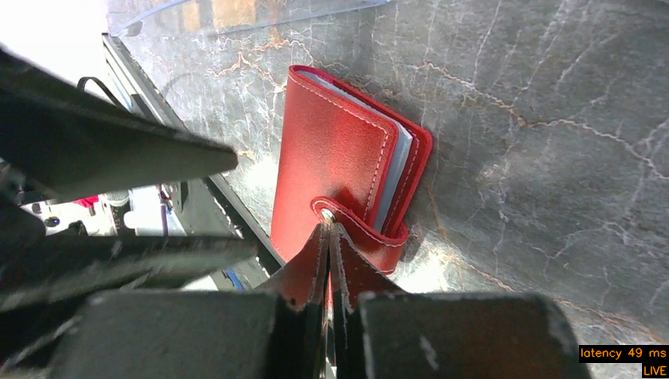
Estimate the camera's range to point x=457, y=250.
It's about 12.7 centimeters away.

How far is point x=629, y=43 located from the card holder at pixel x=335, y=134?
Somewhere around 9.4 centimeters.

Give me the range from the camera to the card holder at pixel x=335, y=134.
14.3 centimeters, roughly.

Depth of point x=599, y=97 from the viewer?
8.4 centimeters from the camera.

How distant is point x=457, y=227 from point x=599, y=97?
Best guess: 5.9 centimeters.

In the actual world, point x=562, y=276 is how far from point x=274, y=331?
Just about 10.1 centimeters.

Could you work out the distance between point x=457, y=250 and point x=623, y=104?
6.7 centimeters or so.

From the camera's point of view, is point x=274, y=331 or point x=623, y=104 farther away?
Point x=623, y=104 is further away.

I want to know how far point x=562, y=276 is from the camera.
Its depth is about 10.1 centimeters.

